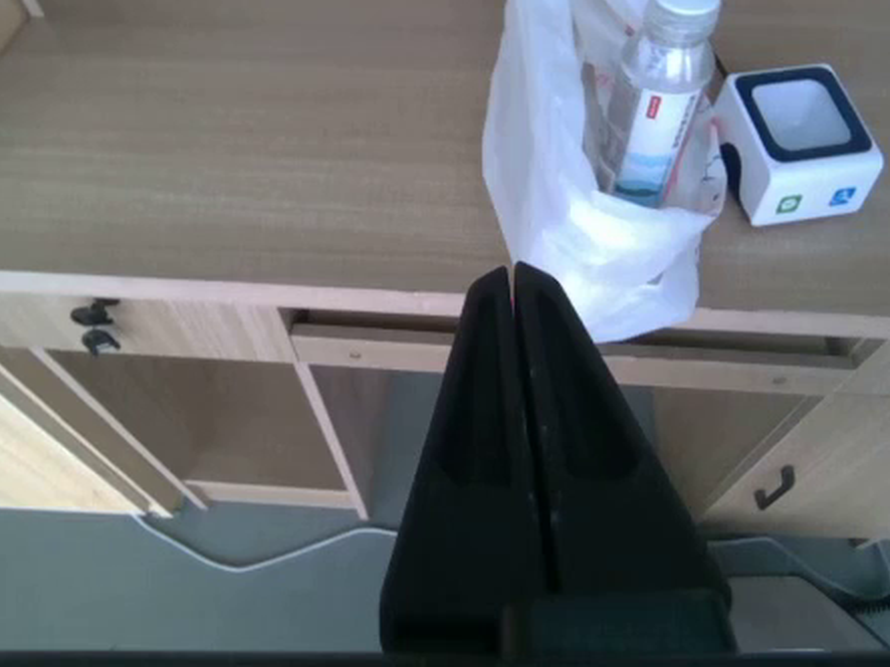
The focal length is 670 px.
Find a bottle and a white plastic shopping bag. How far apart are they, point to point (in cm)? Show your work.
Bottle: pixel (668, 63), depth ≈ 38.5 cm
White plastic shopping bag: pixel (613, 246), depth ≈ 38.0 cm
Difference across the image ≈ 11.2 cm
Depth difference = 38.5 − 38.0 = 0.5 cm
Total distance = √(difference across the image² + depth difference²) = √(11.2² + 0.5²) = 11.2 cm
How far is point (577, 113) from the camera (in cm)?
40.6
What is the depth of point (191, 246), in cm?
51.3
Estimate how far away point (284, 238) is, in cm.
51.8
